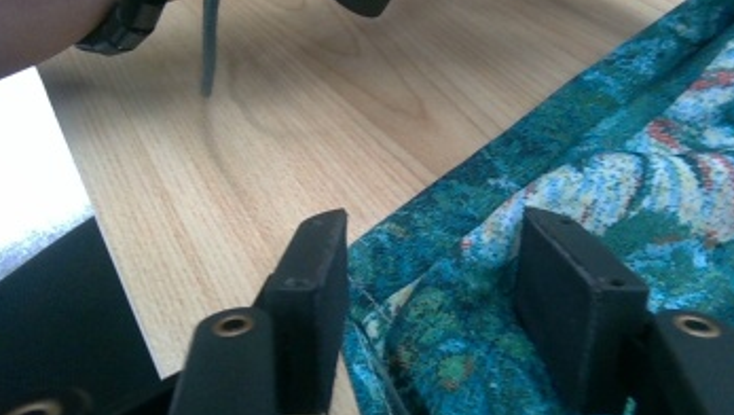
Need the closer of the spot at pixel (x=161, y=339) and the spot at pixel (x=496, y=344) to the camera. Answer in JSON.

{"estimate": "spot at pixel (x=496, y=344)"}

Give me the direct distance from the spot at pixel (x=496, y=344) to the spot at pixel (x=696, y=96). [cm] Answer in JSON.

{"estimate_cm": 8.7}

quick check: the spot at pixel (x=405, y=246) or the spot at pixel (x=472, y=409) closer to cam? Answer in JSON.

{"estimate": "spot at pixel (x=472, y=409)"}

